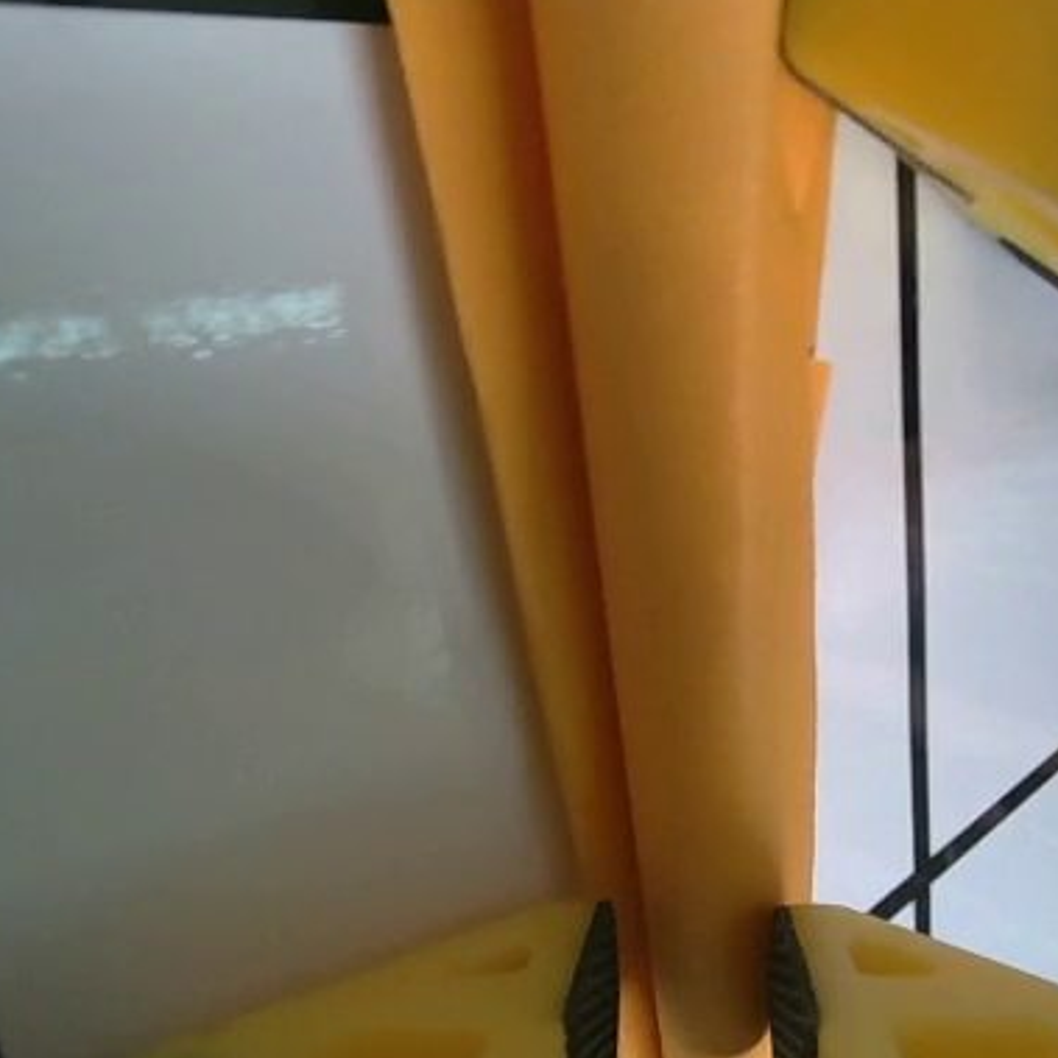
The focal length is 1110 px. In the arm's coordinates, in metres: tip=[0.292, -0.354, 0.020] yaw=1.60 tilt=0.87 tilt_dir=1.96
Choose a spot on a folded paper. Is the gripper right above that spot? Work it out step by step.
Folded paper: pixel (657, 436)
Spot straight below the gripper: (684, 947)
Error right in the picture ≈ -0.005 m
Error up in the picture ≈ 0.044 m
Picture right, in the arm's axes = (cos(yaw), sin(yaw)) = (cos(1.60), sin(1.60)) = (-0.029, 1.000)
Picture up, in the arm's axes = (-sin(yaw), cos(yaw)) = (-1.000, -0.029)
Move = error right * picture right + error up * picture up = -0.005 * (-0.029, 1.000) + 0.044 * (-1.000, -0.029) = (-0.044, -0.006) m
Goal = tip + move = (0.292, -0.354) + (-0.044, -0.006) = (0.248, -0.360) m
Length of the move = sqrt((-0.044)^2 + (-0.006)^2) = 0.044 m
Lined up (within 0.02 m)? 0.044 >= 0.02, so no
